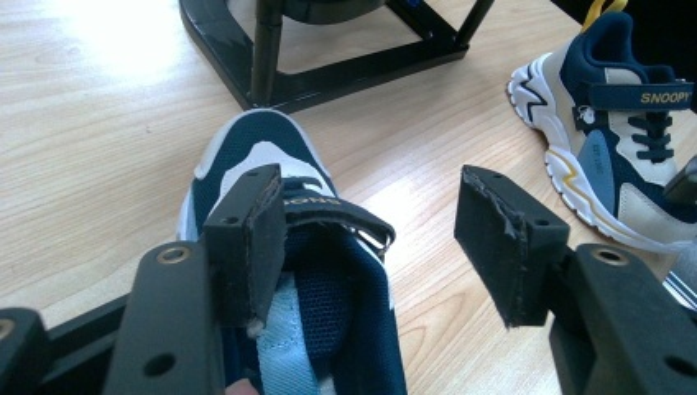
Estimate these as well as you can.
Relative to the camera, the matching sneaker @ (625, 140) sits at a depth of 28.9 cm.
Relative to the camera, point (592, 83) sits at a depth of 29.7 cm.
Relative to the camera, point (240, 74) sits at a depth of 27.4 cm.
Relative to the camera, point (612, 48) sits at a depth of 31.3 cm.
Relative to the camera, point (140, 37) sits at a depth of 28.3 cm.
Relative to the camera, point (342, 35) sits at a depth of 35.8 cm.
